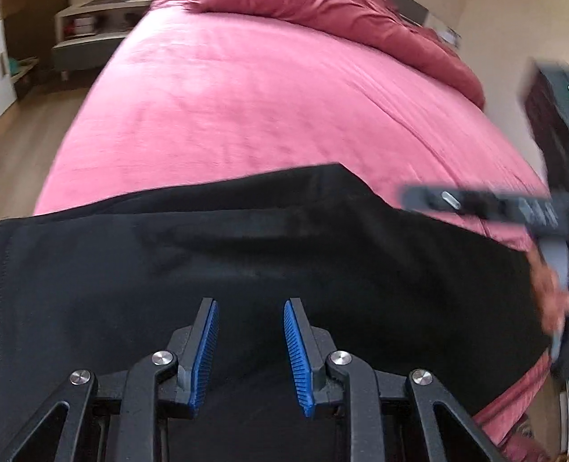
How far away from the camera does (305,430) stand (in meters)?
0.152

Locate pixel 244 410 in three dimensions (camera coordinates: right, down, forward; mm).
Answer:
(-23, 117, 151)

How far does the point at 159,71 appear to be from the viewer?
15.40 inches

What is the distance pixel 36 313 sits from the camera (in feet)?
0.436

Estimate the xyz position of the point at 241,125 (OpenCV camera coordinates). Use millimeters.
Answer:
(-54, -138, 338)

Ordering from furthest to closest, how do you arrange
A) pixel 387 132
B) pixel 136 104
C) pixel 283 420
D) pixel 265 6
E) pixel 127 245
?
pixel 265 6, pixel 387 132, pixel 136 104, pixel 127 245, pixel 283 420

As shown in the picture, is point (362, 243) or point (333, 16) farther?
point (333, 16)

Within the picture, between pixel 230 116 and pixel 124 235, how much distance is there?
0.228 m

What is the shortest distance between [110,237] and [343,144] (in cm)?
32.0

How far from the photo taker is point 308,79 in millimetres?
492

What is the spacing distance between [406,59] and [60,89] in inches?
72.79

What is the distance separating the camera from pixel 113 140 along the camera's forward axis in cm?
27.0

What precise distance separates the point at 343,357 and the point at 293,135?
320mm

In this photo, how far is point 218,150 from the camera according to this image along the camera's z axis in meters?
0.298

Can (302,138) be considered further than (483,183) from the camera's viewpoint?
No

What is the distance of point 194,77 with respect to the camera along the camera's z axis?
39.4 cm

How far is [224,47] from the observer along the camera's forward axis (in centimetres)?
50.9

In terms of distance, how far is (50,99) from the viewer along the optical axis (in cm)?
96.0

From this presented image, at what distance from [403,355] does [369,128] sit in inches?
14.43

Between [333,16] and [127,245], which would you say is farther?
[333,16]

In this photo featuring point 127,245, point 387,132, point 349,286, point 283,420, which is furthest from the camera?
point 387,132

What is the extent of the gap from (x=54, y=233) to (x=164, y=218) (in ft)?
0.337

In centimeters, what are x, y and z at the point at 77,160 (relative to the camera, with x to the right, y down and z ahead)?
(-23.2, -8.2, 24.1)
